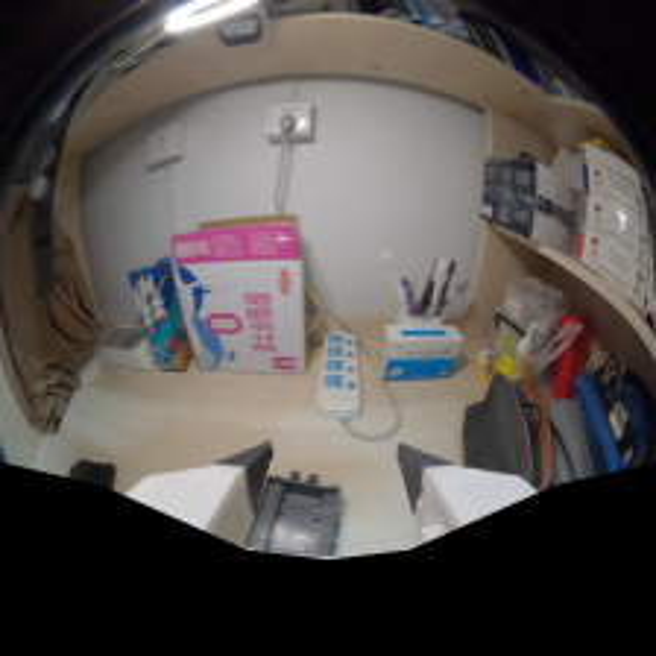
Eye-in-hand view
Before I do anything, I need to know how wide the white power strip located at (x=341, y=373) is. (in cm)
6.7 cm
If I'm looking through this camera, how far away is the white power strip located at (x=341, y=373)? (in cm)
44.6 cm
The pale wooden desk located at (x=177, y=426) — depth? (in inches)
14.1 in
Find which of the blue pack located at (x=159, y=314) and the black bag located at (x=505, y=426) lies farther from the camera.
The blue pack
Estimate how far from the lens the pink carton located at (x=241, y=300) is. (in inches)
15.6 in
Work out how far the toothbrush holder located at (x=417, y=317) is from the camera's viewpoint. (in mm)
461 mm
